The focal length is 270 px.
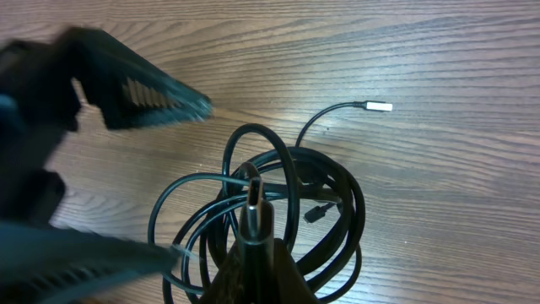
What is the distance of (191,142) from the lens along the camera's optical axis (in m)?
0.404

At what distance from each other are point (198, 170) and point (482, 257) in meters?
0.369

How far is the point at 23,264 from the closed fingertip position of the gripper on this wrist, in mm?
76

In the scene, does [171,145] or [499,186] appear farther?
[171,145]

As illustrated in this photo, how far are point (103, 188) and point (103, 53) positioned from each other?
379 millimetres

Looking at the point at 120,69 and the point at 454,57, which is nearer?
the point at 120,69

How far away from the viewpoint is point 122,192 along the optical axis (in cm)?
44.7

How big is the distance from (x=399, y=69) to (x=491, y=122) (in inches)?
4.41

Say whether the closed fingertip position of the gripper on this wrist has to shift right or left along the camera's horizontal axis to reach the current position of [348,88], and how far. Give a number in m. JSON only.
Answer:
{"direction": "right", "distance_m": 0.100}

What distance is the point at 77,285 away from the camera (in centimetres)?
11.0

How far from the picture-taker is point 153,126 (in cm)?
18.4

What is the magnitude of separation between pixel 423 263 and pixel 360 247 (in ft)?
0.239

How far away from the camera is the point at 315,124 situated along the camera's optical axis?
35.0 cm

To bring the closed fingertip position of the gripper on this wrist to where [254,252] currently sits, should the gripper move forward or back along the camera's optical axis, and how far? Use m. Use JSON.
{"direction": "back", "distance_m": 0.024}

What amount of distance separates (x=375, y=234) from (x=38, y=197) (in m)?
0.330

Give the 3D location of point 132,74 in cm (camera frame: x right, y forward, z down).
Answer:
(-7.8, 15.8, -4.4)

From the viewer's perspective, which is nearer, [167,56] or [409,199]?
[409,199]

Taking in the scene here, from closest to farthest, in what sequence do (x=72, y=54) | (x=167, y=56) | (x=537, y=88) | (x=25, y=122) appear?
(x=25, y=122)
(x=72, y=54)
(x=537, y=88)
(x=167, y=56)

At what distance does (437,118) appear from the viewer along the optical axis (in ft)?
1.015

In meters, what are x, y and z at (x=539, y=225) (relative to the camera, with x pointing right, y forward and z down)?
(0.289, 0.289, 0.080)

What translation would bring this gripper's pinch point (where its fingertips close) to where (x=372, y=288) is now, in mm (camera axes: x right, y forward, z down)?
(133, 248, 139)

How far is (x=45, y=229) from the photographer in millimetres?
90

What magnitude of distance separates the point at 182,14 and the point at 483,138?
0.415 metres

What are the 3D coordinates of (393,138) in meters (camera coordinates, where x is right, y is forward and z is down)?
(0.150, 0.324, -0.014)

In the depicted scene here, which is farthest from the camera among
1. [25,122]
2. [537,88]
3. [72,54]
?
[537,88]

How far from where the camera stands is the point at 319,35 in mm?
340

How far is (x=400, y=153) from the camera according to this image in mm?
323
